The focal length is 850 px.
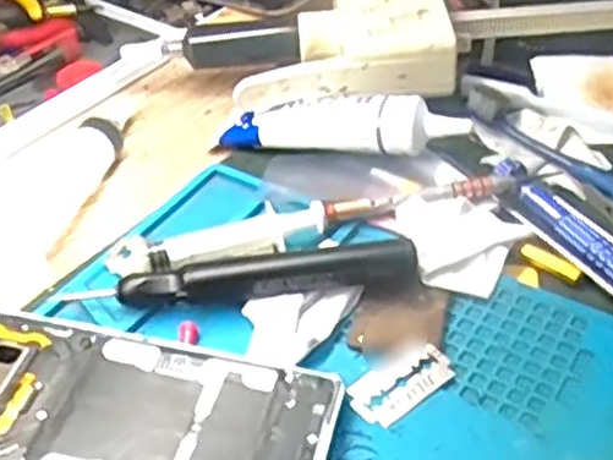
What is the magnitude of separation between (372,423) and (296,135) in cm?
17.8

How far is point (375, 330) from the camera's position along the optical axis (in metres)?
0.35

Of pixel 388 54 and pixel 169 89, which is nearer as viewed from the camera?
pixel 388 54

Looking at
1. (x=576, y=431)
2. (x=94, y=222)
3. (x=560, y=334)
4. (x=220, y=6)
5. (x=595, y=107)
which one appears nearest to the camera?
(x=576, y=431)

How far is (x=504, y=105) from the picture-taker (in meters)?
0.45

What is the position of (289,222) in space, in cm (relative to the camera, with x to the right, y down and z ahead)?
(-0.8, -0.4, 38.3)

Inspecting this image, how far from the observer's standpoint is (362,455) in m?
0.31

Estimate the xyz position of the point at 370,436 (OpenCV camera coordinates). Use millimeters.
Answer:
(23, 76, 311)

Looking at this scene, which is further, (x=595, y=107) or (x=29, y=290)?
(x=595, y=107)

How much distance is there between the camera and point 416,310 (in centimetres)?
35.5

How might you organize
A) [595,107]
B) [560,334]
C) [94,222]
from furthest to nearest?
[595,107] → [94,222] → [560,334]

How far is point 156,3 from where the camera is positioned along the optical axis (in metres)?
0.58

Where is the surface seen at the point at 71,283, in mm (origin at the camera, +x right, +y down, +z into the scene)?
(-102, 23, 372)

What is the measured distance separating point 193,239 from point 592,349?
0.17m

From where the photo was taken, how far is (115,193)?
1.415 feet

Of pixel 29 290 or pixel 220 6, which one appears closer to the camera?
pixel 29 290

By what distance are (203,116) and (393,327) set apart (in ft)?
0.65

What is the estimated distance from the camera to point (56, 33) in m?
0.53

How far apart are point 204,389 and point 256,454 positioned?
0.113 ft

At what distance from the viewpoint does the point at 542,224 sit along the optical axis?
39.3 cm

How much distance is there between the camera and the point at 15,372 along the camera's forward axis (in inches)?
12.75

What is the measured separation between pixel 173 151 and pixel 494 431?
23.7 centimetres

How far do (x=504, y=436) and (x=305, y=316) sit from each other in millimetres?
93
